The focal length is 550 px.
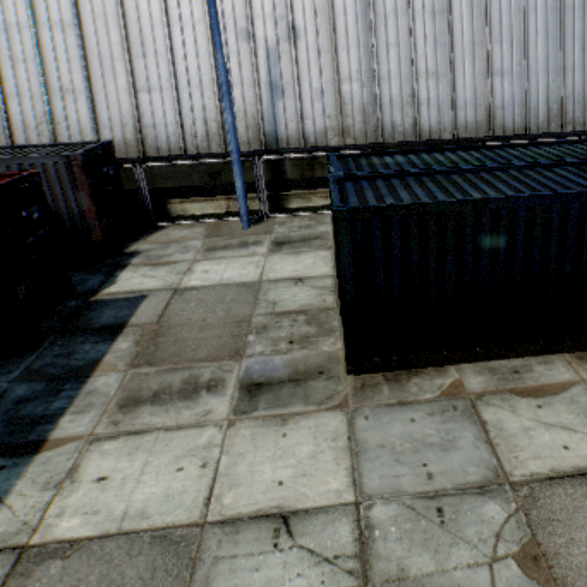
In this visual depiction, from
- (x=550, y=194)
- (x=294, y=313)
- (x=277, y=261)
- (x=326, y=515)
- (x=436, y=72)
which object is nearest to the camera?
(x=326, y=515)

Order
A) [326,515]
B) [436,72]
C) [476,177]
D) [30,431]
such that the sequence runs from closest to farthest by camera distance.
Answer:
[326,515]
[30,431]
[476,177]
[436,72]

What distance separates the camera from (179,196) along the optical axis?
71.0 feet

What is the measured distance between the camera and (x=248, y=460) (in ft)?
26.2

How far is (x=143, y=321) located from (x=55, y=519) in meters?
5.73

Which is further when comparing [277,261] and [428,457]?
[277,261]

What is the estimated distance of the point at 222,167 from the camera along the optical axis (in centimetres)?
2130

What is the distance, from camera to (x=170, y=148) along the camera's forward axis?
21.2m

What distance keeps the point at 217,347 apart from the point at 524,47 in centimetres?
1677

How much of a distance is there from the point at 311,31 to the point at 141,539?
18253 mm

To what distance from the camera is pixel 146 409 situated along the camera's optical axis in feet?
31.5

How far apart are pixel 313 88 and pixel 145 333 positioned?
40.5ft

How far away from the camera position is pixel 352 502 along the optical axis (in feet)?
22.8

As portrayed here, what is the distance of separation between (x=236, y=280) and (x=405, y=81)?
36.2ft

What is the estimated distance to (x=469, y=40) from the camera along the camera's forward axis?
19.8 meters

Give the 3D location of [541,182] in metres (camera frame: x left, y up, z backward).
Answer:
(-4.55, 2.03, -9.42)

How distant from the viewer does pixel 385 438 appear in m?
7.97

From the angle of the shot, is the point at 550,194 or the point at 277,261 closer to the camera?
the point at 550,194

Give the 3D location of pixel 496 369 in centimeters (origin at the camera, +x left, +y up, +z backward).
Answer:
(-359, -135, -918)

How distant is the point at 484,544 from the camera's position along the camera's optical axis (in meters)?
5.98

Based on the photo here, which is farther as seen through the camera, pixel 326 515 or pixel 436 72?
pixel 436 72

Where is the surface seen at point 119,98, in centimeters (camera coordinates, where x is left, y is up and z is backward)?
(595, 691, -2103)

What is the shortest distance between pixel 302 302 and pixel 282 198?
8.89 metres
